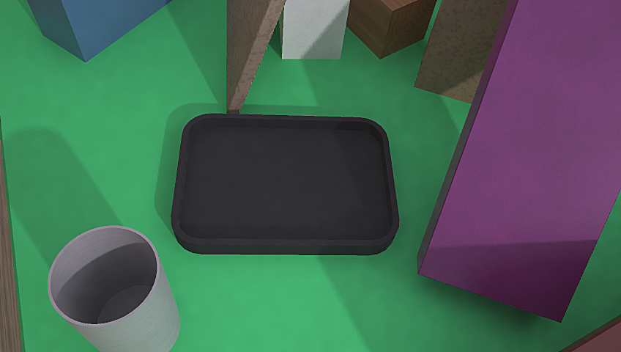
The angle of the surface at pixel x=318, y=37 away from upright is 0 degrees.
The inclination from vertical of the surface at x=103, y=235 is 0 degrees.
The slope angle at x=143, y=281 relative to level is 88 degrees.
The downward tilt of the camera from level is 57 degrees.
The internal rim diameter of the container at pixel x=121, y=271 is 0.037 m.
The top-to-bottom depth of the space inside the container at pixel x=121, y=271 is 0.058 m.
